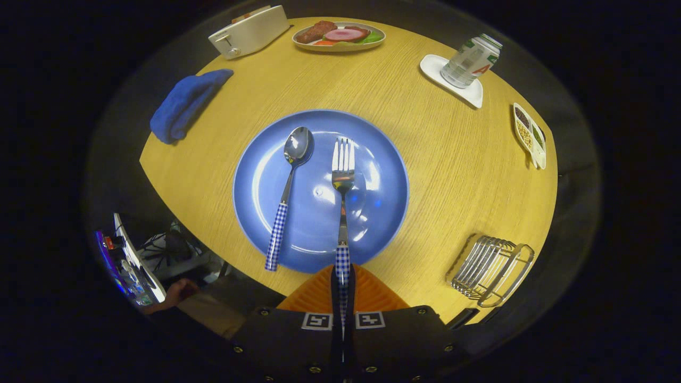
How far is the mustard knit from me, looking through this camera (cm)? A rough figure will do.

I can't find the mustard knit in this picture.

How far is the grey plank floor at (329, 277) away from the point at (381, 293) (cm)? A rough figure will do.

I can't find the grey plank floor in this picture.

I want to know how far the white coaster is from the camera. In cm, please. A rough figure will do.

The depth is 17 centimeters.

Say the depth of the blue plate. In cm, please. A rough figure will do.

The blue plate sits about 17 centimeters away.

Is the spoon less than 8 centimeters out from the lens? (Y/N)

N

